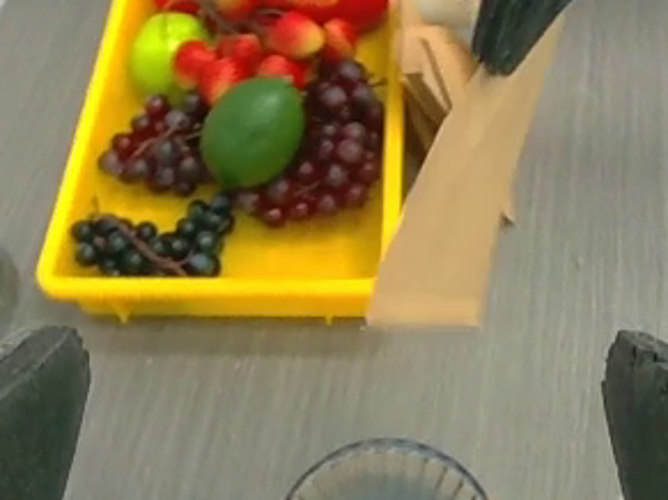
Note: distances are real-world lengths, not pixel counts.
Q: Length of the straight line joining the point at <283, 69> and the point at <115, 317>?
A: around 8.7 inches
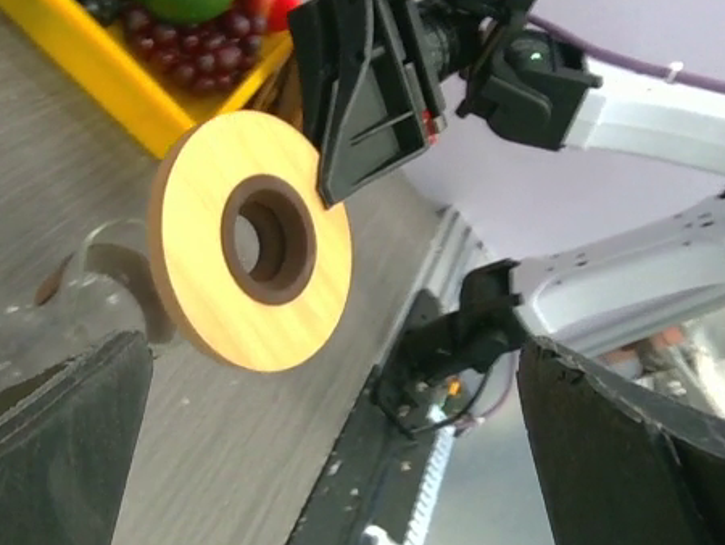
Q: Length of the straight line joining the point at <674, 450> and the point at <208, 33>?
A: around 23.1 inches
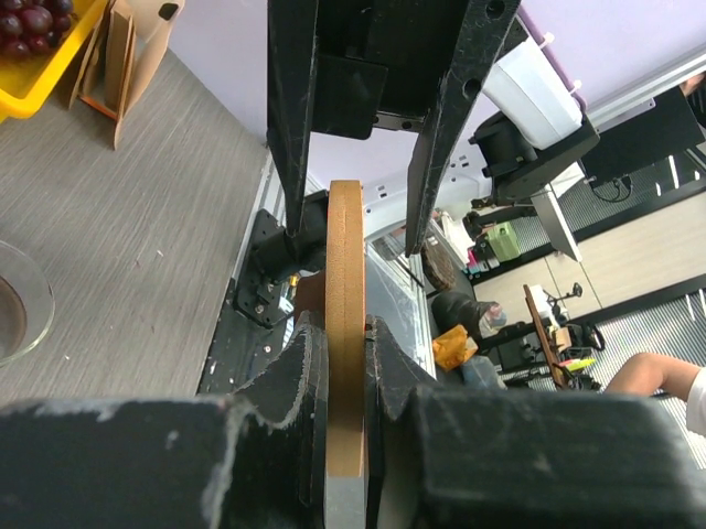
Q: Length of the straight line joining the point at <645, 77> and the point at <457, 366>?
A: around 123.2 inches
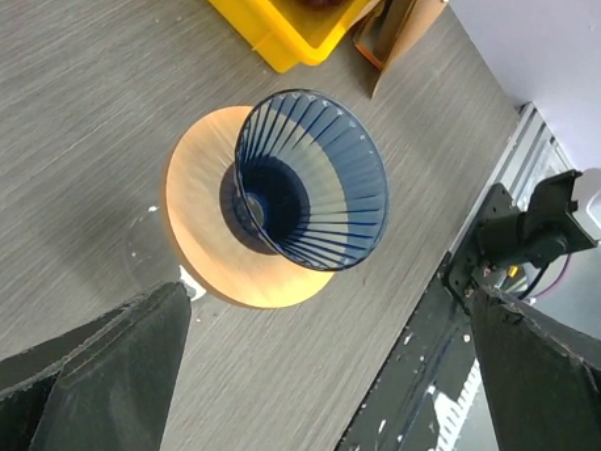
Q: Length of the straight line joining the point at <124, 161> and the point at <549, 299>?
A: around 23.6 inches
